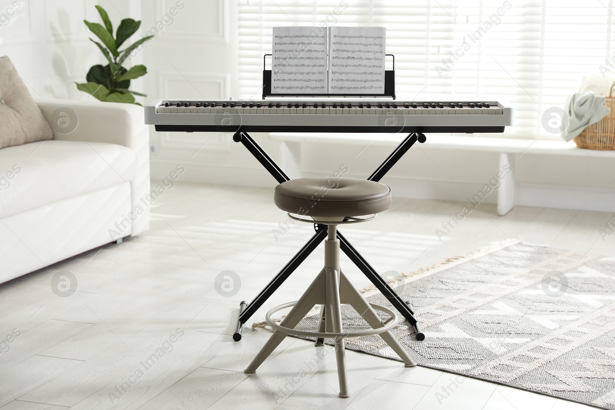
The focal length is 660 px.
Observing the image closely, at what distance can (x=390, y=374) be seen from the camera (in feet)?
6.96

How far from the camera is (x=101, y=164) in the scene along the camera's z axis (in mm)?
3298

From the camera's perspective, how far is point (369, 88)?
2382mm

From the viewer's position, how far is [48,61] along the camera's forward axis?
14.2 feet

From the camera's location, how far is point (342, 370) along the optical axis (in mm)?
2005

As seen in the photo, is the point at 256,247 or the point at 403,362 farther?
the point at 256,247

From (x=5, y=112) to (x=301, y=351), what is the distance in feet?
6.61

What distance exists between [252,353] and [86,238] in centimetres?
137

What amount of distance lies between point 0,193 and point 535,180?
10.7 feet

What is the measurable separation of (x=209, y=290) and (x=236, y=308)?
9.8 inches

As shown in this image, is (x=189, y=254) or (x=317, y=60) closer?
(x=317, y=60)

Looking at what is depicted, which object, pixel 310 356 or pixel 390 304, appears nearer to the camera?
pixel 310 356

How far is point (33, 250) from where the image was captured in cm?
294

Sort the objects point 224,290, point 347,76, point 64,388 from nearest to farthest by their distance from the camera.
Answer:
point 64,388 < point 347,76 < point 224,290

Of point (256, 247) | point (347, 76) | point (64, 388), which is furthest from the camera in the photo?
point (256, 247)

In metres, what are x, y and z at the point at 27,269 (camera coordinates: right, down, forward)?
(-1.23, 0.29, 2.93)

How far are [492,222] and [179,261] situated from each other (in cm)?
190

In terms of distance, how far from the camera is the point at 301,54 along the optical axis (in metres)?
2.36

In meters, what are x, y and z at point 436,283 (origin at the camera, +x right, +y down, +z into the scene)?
(0.57, 0.35, 2.95)

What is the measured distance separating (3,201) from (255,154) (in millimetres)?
1142

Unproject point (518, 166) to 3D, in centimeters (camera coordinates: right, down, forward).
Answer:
(141, -26, 445)

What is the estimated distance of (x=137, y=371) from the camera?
2.13 meters

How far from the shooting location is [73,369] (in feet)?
7.04
